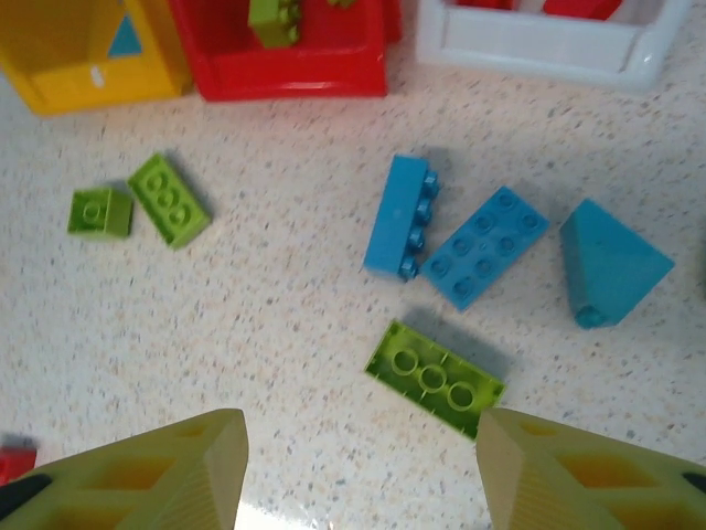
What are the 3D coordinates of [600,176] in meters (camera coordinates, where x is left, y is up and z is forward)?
(-0.134, 0.051, 0.233)

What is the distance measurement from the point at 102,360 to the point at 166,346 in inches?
1.97

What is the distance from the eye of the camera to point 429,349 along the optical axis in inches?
8.64

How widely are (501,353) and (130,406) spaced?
0.23 meters

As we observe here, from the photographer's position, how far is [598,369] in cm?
21.6

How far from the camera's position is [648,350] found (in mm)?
212

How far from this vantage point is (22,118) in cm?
34.9

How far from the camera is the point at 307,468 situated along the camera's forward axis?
9.48 inches

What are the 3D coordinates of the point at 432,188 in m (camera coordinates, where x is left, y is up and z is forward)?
(-0.042, 0.044, 0.232)

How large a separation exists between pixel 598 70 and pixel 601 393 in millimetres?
160

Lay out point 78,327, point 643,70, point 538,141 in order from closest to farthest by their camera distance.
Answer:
1. point 643,70
2. point 538,141
3. point 78,327

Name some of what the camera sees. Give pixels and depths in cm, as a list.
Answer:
- upturned green lego [434,378]: 21.6 cm

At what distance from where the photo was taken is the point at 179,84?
280mm

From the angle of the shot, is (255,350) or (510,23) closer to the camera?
(510,23)

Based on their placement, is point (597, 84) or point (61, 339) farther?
point (61, 339)

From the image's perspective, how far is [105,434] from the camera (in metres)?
0.28

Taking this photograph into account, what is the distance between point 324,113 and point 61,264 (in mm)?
219

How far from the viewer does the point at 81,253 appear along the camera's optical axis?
30.8 cm
